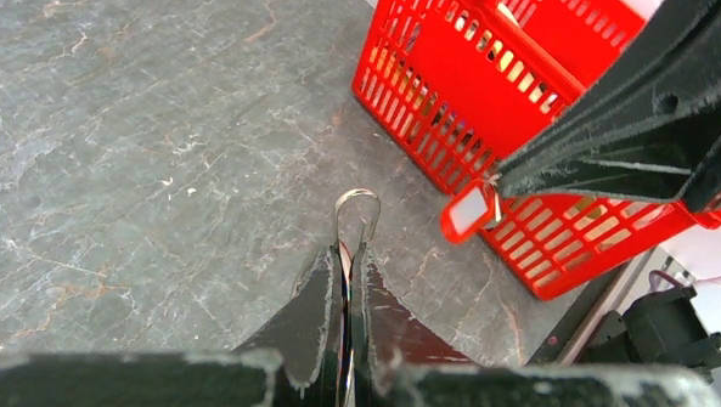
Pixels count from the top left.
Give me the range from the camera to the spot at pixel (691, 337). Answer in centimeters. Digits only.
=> 47.7
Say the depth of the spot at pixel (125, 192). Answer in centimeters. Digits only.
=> 49.5
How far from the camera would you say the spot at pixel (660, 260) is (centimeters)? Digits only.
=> 78.0
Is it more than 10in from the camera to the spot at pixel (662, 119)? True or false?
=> false
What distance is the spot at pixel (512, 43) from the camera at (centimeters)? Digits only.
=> 49.9
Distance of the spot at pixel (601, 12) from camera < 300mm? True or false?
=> false
